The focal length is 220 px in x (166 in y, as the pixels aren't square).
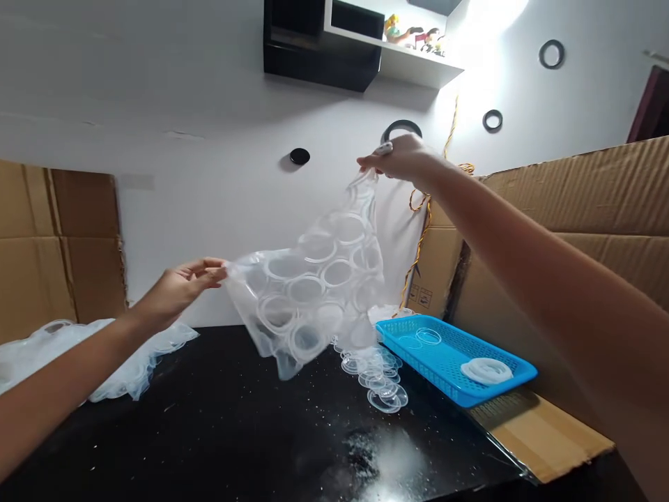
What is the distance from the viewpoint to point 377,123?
0.635 m

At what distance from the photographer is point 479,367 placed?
1.588ft

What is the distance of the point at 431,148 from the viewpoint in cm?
68.9

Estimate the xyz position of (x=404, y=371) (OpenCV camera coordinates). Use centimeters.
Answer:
(15.4, 35.3, 48.7)

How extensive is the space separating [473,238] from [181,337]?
676mm

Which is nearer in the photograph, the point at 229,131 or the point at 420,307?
the point at 229,131

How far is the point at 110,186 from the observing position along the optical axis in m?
0.465

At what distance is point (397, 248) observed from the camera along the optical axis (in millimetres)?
733

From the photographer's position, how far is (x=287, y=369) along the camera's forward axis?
27.3 centimetres

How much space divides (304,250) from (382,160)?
0.592 feet

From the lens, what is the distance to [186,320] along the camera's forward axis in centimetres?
60.4

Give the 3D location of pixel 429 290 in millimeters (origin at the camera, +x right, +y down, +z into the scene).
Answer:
(296, 162, 690)

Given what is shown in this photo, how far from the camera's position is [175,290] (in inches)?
8.24

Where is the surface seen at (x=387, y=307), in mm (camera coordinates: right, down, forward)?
(168, 236, 695)

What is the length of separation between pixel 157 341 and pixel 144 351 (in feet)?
0.146

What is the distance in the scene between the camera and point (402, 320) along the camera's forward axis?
635mm

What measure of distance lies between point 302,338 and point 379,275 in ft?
0.539

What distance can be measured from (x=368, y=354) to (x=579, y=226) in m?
0.534

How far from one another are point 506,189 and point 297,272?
21.26 inches
